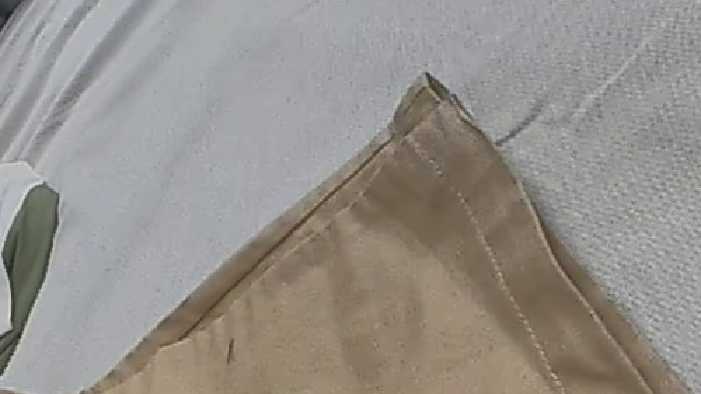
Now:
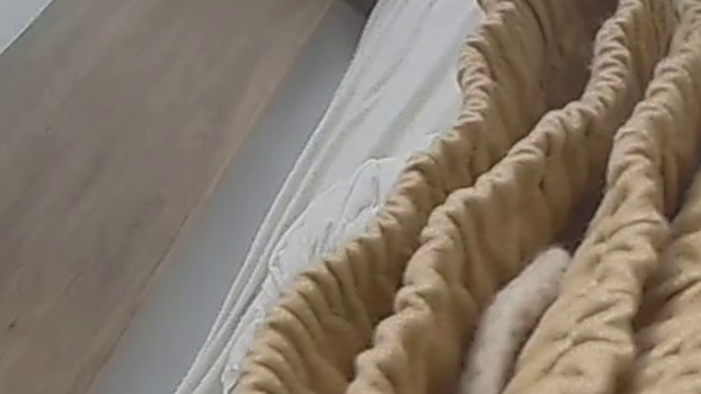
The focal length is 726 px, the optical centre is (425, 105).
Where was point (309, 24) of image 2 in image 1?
out of view
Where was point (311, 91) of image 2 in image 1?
out of view
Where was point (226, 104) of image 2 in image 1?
out of view
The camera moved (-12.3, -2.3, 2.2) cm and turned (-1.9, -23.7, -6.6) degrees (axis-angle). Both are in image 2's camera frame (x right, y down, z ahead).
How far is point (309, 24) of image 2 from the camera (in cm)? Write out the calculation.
In image 1: out of view, so can't triangulate
Depth by eye ≈ 136.0 cm
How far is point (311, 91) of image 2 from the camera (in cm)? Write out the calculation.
In image 1: out of view, so can't triangulate
Depth by eye ≈ 136.0 cm
